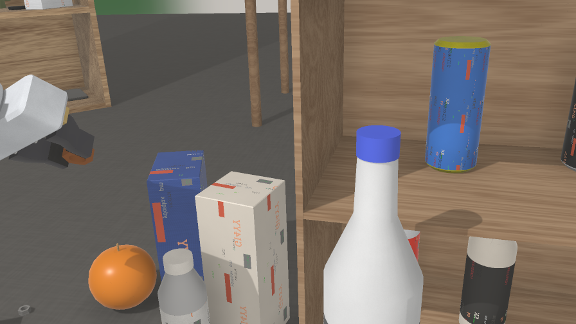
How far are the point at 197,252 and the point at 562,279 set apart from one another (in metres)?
0.466

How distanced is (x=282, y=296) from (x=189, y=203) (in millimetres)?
157

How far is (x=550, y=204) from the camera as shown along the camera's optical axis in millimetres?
443

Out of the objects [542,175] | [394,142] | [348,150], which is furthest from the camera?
[348,150]

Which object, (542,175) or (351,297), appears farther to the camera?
(542,175)

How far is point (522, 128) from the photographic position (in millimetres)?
574

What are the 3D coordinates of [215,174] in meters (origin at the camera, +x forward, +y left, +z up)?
(1.049, 0.156, -0.027)

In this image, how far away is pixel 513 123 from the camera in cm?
57.4

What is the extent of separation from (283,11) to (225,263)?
122.6 centimetres

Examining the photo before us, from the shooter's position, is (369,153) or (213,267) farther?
(213,267)

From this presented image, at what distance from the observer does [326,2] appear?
0.477 meters

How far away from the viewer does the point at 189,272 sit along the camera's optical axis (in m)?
0.505

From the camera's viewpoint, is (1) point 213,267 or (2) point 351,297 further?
(1) point 213,267

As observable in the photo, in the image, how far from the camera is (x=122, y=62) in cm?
238.0

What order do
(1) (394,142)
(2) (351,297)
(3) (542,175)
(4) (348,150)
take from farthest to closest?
(4) (348,150) → (3) (542,175) → (2) (351,297) → (1) (394,142)

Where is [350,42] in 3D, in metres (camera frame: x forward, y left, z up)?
(0.590, -0.075, 0.144)

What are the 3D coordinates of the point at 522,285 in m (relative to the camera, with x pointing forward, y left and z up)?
(0.646, -0.308, -0.162)

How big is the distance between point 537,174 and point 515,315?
0.198m

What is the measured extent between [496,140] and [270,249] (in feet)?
0.977

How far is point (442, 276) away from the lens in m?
0.672

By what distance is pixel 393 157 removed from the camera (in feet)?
1.089

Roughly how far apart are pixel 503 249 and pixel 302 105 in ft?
0.919

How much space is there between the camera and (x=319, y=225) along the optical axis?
52.5 cm
